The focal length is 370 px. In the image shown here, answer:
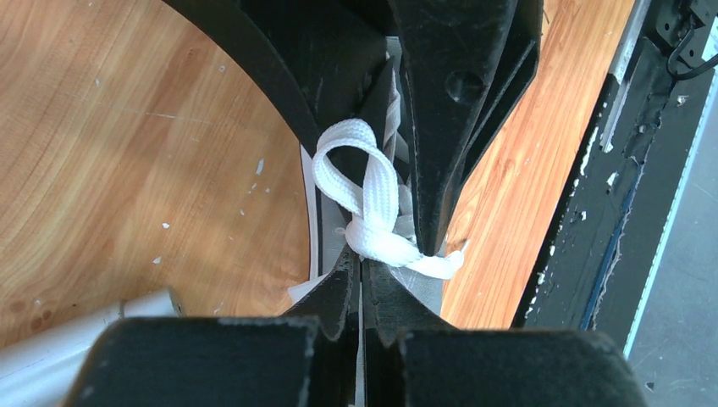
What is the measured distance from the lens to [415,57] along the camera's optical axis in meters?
0.075

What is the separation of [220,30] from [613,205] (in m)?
0.332

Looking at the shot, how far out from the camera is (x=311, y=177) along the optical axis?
0.207 metres

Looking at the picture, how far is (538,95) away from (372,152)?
0.221 metres

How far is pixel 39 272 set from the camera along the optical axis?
16.6 centimetres

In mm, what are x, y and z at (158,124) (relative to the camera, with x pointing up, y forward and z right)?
(41, 181, -103)

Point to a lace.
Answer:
(372, 195)

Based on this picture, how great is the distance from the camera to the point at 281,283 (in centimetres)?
20.8

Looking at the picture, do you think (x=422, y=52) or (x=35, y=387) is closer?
(x=422, y=52)

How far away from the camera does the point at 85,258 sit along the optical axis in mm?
173

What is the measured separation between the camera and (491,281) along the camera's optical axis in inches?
10.39

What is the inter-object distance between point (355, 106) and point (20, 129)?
6.12 inches

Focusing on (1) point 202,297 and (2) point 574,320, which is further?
(2) point 574,320

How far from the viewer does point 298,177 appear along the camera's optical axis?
20.9 cm

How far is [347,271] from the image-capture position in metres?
0.110

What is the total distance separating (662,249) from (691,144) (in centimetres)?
10.4

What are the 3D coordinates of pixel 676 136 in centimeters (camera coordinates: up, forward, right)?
(6.4, 33.1, 28.4)

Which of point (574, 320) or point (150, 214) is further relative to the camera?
point (574, 320)
